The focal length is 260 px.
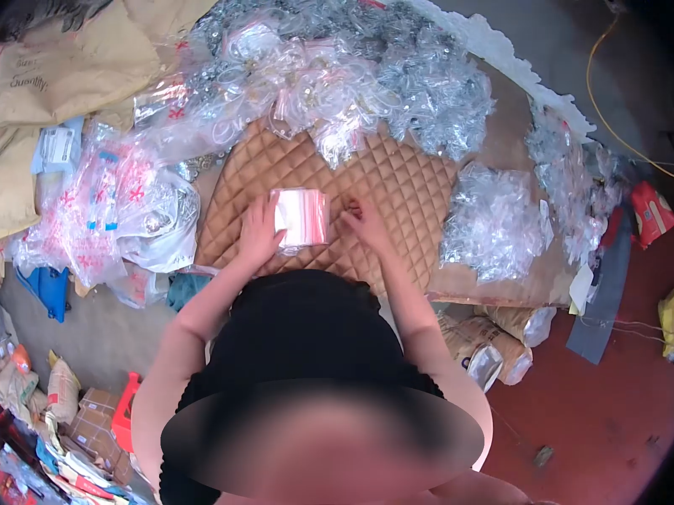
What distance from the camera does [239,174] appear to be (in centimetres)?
55.1

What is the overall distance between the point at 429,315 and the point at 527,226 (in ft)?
1.839

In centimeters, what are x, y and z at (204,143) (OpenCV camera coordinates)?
(-29.5, -25.1, 49.4)

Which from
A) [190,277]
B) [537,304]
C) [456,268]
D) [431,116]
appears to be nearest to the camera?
[431,116]

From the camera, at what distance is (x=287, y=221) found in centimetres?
59.7

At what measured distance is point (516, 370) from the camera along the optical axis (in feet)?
4.102

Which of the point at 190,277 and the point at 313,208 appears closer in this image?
the point at 313,208

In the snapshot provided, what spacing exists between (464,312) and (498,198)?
126.2cm

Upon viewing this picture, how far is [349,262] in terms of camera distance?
2.160ft

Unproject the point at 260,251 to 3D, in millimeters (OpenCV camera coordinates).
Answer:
(-154, -3, 510)

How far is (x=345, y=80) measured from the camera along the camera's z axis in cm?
51.9

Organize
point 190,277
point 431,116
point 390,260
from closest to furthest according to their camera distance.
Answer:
1. point 390,260
2. point 431,116
3. point 190,277

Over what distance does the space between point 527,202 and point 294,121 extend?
0.753 m

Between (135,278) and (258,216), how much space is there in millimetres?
1121

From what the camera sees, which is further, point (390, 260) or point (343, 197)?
point (343, 197)

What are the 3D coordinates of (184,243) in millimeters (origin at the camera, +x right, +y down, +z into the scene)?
(-347, -22, 521)

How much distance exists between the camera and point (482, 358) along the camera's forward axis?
1341 mm

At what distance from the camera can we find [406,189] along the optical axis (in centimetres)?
67.6

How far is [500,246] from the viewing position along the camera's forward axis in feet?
2.314

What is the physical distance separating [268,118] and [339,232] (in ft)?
1.077

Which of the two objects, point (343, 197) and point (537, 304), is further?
point (537, 304)

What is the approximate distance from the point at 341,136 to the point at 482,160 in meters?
0.453

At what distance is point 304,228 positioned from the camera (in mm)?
602
